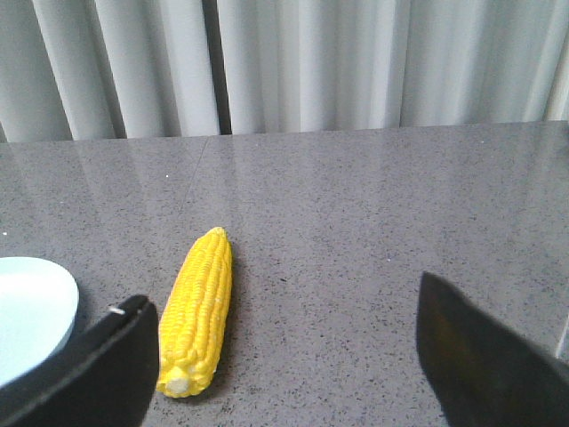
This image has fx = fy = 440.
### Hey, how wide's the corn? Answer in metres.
0.045 m.

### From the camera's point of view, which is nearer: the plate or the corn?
The corn.

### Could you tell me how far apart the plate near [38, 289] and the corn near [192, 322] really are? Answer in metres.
0.188 m.

